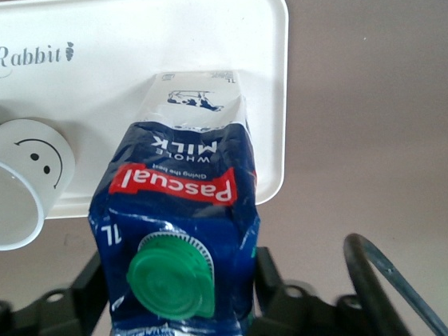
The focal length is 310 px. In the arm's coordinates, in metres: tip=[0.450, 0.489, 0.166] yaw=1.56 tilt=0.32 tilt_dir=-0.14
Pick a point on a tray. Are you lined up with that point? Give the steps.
Tray: at (70, 63)
Spot straight below the gripper: (182, 257)
Error right in the image ≈ -0.116 m
Error up in the image ≈ 0.073 m
Image right, in the arm's axes = (cos(yaw), sin(yaw)) = (cos(1.56), sin(1.56)) = (0.011, 1.000)
Image up, in the arm's axes = (-sin(yaw), cos(yaw)) = (-1.000, 0.011)
Move = error right × image right + error up × image up = -0.116 × (0.011, 1.000) + 0.073 × (-1.000, 0.011) = (-0.074, -0.115) m
New position = tip + move = (0.450, 0.489) + (-0.074, -0.115) = (0.376, 0.374) m
Distance to move = √((-0.074)² + (-0.115)²) = 0.137 m
Lined up (within 0.02 m)? 0.137 ≥ 0.02, so no
